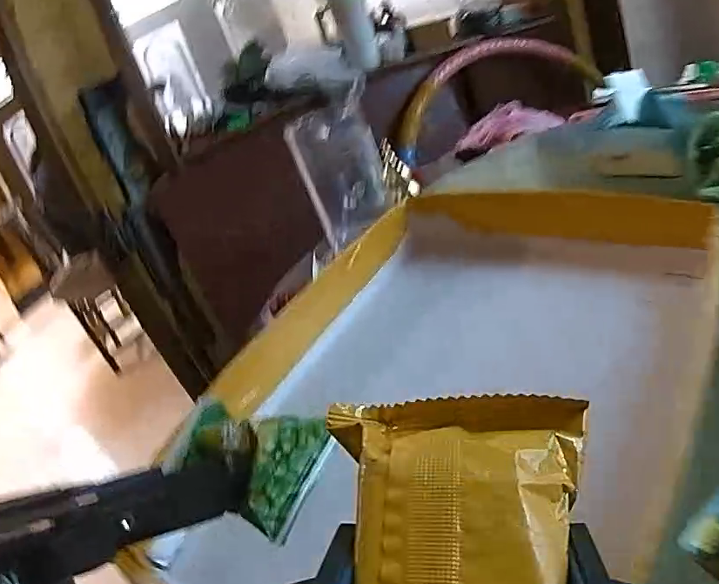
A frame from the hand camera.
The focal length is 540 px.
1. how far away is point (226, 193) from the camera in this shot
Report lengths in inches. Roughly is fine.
50 inches.
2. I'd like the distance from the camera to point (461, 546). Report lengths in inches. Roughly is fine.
4 inches.
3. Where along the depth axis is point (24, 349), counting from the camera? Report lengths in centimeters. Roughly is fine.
345 centimeters.
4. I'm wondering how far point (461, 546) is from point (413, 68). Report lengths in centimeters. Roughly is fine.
143 centimeters.
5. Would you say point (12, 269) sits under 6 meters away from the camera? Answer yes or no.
Yes.
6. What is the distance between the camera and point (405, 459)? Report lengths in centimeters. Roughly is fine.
11 centimeters.
